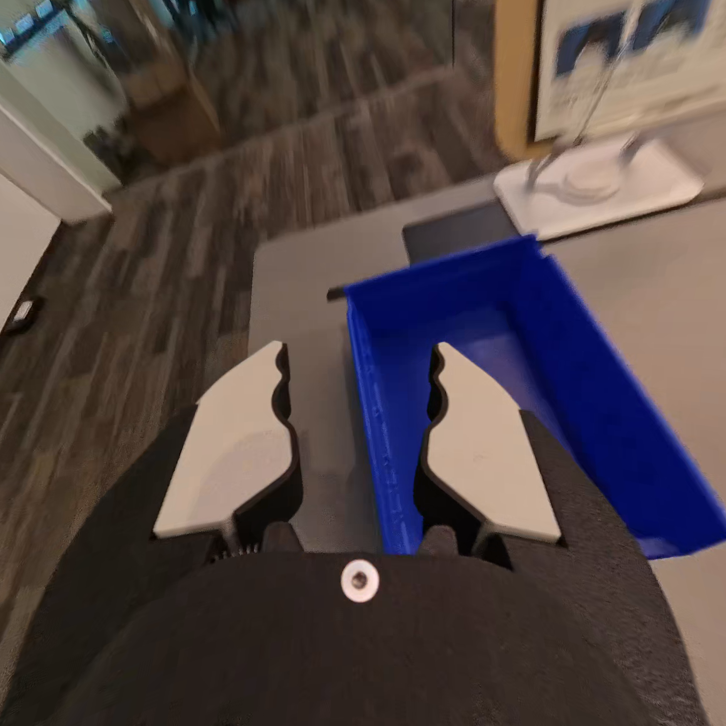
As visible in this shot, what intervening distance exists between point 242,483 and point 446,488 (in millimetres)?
45

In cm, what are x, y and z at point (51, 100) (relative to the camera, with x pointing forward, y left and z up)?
(261.3, 261.7, 220.1)

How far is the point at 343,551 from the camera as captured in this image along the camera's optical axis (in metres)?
0.321

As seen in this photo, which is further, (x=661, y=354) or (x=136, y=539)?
(x=661, y=354)

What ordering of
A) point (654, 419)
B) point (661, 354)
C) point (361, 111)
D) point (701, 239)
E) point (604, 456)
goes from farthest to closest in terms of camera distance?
point (361, 111)
point (701, 239)
point (661, 354)
point (604, 456)
point (654, 419)

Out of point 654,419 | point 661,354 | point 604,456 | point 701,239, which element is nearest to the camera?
point 654,419

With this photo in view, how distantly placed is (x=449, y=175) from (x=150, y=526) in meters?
1.953

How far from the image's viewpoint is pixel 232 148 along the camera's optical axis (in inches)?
97.36

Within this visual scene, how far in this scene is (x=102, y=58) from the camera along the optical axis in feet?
9.977

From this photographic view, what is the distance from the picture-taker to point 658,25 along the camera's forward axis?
27.2 centimetres

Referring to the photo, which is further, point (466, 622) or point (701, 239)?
point (701, 239)

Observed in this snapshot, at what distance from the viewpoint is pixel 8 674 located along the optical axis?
1060mm

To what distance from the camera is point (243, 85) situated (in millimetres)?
3065

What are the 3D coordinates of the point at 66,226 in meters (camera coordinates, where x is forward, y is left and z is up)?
(2.586, 2.465, 1.132)

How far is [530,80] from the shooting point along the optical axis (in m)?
0.296

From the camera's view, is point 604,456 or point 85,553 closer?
point 85,553

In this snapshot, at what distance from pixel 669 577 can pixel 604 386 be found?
0.163 metres

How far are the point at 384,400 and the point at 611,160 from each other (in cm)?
49.9

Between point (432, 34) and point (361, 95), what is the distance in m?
0.876

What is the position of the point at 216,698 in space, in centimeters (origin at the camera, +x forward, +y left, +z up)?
(3.8, 1.8, -4.1)

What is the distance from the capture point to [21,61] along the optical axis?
2463 millimetres

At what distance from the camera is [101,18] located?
10.314 ft

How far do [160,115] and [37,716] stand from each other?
11.181 feet
